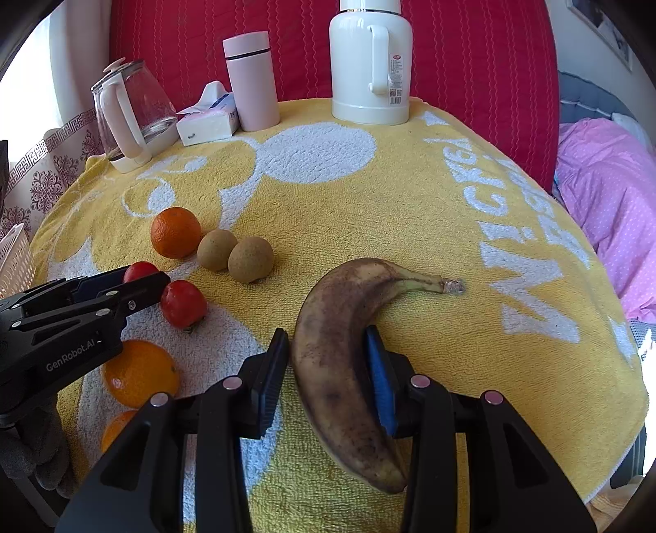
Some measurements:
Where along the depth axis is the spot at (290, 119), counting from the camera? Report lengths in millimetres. About 346 millimetres from the camera.
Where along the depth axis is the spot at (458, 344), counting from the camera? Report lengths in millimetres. About 115 millimetres from the camera.
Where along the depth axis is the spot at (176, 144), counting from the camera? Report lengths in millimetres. About 340 millimetres from the camera.
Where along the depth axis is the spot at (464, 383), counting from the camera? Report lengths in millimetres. About 101 millimetres from the camera.
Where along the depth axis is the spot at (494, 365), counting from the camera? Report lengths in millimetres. About 104 millimetres from the camera.
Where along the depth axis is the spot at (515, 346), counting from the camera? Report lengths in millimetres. About 108 millimetres from the camera.
